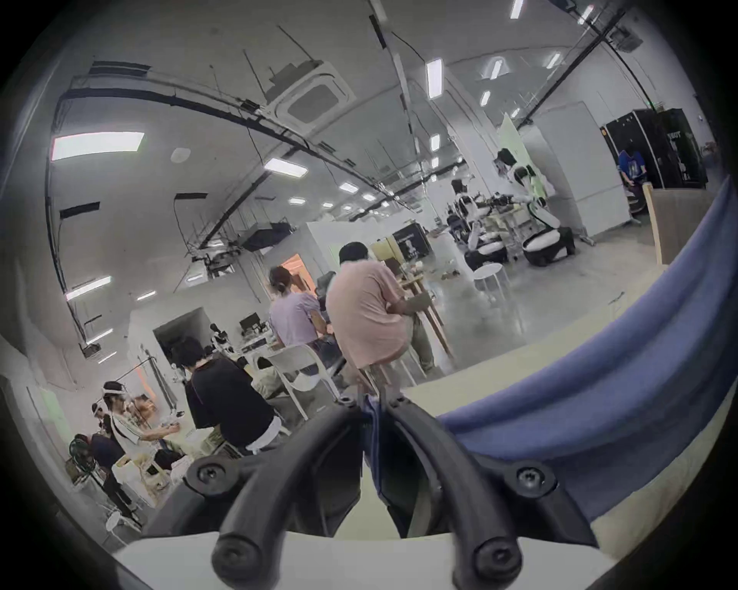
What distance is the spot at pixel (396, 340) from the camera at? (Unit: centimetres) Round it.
124
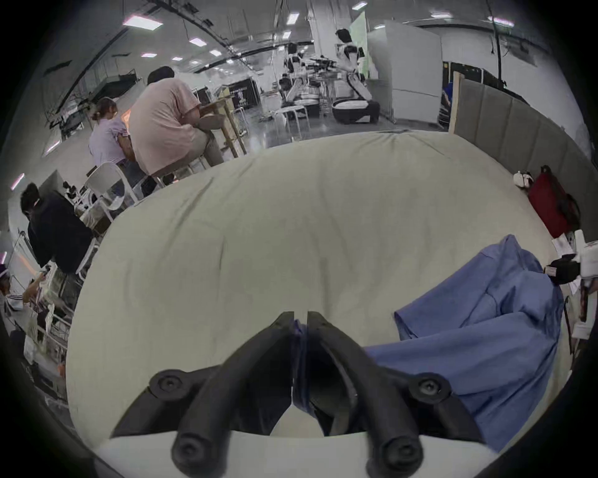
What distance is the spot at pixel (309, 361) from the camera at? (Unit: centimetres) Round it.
9
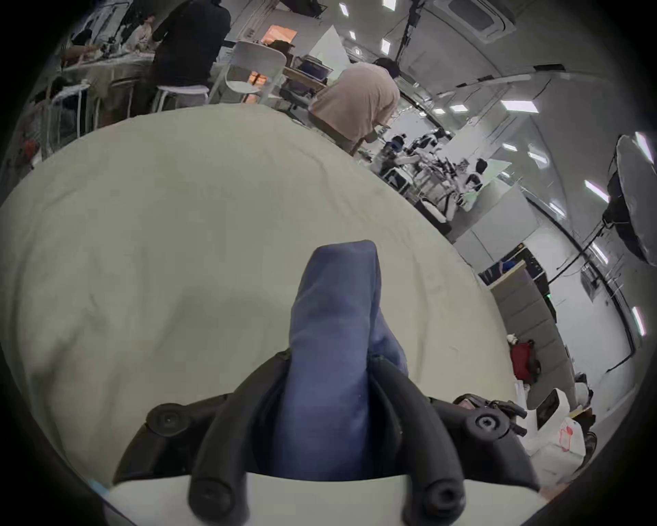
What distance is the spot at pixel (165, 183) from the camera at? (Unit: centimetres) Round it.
20
